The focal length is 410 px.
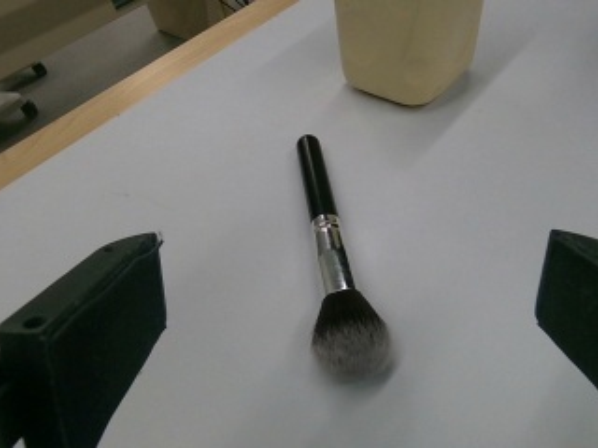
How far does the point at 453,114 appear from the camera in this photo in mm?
287

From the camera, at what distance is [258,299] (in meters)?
0.218

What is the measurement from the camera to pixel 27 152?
38.3 cm

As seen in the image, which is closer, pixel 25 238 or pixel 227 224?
pixel 227 224

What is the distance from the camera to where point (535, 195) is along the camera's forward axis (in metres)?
0.230

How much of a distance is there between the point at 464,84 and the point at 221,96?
199 mm

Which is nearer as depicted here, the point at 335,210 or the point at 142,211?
the point at 335,210

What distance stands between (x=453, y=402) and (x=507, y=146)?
168 millimetres

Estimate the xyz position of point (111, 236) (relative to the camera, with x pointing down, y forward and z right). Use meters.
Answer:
(0.008, 0.267, -0.123)

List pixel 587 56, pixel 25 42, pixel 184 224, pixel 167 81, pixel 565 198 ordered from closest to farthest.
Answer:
pixel 565 198
pixel 184 224
pixel 587 56
pixel 167 81
pixel 25 42

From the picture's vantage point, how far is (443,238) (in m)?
0.222

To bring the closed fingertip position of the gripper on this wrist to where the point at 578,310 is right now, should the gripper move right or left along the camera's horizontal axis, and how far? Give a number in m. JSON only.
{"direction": "right", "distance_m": 0.045}

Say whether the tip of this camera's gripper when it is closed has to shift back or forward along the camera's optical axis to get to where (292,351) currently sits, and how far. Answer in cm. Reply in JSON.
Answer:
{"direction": "forward", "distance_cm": 8.3}

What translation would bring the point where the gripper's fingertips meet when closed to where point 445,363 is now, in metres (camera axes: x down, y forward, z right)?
(0.055, 0.067, 0.054)

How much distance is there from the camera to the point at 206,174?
290mm

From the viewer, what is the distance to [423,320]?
195 mm

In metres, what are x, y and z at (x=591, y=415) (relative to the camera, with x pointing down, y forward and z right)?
(0.076, 0.158, 0.117)

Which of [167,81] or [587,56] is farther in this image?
[167,81]

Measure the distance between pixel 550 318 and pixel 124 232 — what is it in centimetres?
24.7

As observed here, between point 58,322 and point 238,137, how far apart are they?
0.865 ft

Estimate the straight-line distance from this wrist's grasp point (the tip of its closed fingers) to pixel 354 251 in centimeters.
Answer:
11.6

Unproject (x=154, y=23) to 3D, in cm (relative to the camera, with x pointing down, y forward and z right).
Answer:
(-97.4, 197.0, -70.2)

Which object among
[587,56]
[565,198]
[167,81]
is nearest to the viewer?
[565,198]

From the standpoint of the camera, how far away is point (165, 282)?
9.27 inches

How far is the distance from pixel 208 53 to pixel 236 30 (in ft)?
0.161

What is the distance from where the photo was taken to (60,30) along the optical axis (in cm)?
119.9

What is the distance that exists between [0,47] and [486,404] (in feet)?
4.658
